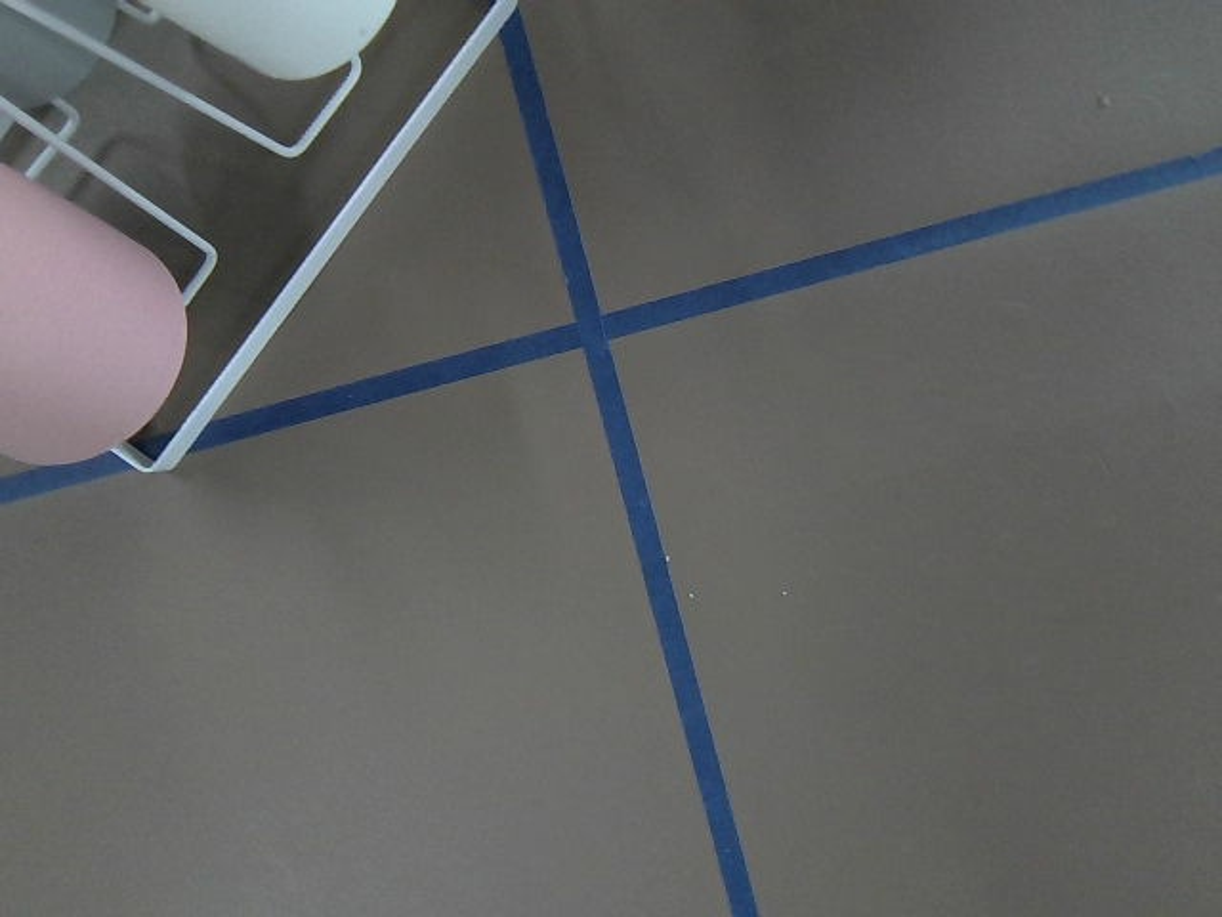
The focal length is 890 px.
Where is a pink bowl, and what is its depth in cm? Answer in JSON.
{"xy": [90, 304], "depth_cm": 24.3}
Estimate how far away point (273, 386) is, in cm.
33.7
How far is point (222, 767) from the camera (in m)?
0.341
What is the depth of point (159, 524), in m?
0.339
